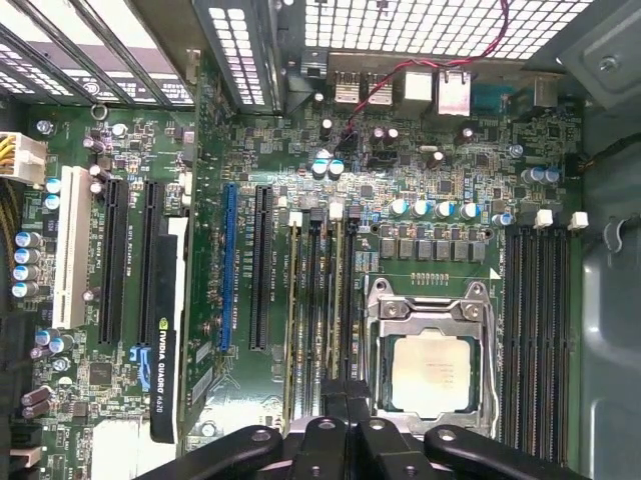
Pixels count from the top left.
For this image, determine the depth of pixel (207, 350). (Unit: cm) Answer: 18.3 cm
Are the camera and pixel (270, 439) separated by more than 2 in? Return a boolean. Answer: True
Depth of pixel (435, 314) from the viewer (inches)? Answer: 8.8 in
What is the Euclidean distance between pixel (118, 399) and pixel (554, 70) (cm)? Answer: 29.4 cm
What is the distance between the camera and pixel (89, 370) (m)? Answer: 0.219 m
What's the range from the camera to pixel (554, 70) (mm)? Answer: 203 mm
